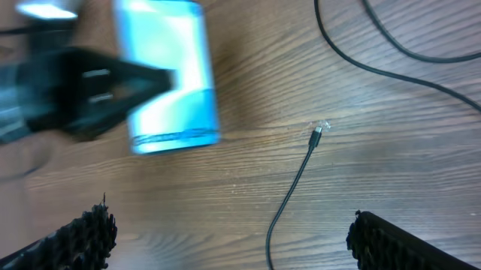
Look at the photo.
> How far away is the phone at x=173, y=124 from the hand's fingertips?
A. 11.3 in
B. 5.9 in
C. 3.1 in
B.
